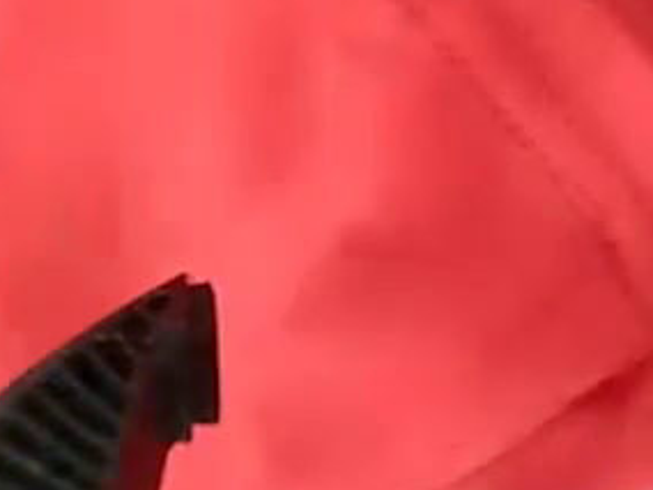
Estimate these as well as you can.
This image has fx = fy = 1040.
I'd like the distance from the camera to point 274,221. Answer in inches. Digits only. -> 5.9
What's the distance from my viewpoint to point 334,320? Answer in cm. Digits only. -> 15.0
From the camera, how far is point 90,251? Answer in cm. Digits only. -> 16.8
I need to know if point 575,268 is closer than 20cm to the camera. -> yes
